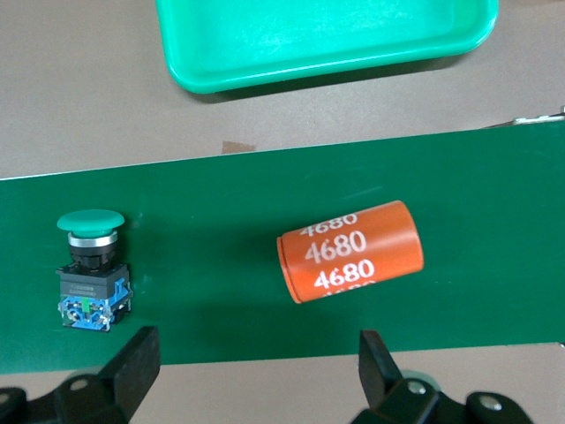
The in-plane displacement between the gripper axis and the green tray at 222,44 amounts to 4.0cm to the left and 18.7cm up.
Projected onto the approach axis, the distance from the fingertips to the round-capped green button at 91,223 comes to 6.3cm.
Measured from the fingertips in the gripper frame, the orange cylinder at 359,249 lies 5.3cm to the right, 3.7cm up and 3.0cm forward.
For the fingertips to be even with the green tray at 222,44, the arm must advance 14.6cm.
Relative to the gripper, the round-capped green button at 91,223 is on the left.
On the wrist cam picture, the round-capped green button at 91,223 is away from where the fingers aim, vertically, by 4.7cm up.
